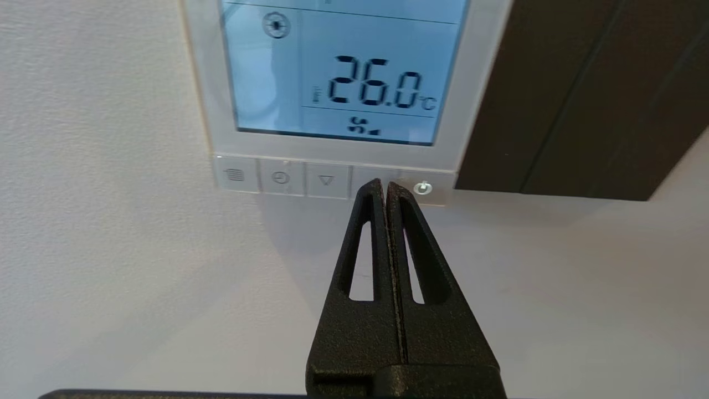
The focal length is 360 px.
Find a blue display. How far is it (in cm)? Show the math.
Location: (340, 62)
Endpoints: (230, 72), (450, 72)
Apparent size = 450 - 230 = 220 px
Real size ≈ 6.3 cm
Depth = focal length × real size / apparent size = 360 × 6.3 / 220 = 10.3 cm
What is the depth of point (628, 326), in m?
0.222
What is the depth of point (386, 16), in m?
0.094
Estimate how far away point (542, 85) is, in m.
0.112
